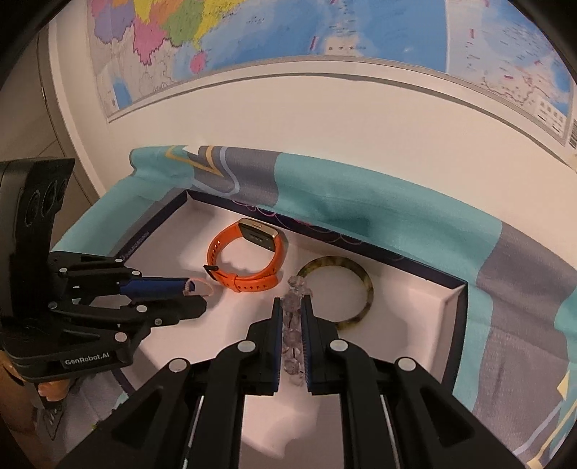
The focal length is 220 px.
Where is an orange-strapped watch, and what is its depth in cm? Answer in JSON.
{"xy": [252, 279], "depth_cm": 16.5}
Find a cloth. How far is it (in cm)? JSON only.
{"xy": [396, 224], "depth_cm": 20.2}
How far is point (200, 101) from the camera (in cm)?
24.0
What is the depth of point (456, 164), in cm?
14.7
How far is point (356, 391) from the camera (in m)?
0.05
